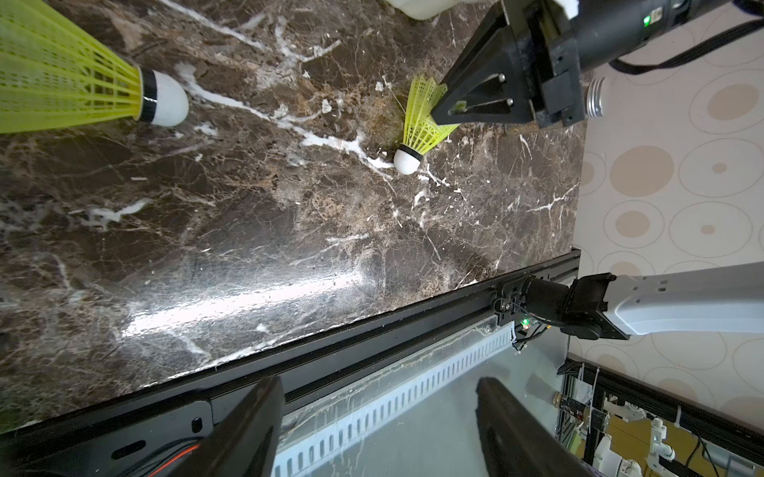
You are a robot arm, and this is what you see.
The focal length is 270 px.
Query: Is the shuttlecock at column 425, row 133 inside 0.3 meters of the manipulator's finger tips? Return JSON.
Result: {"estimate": true}
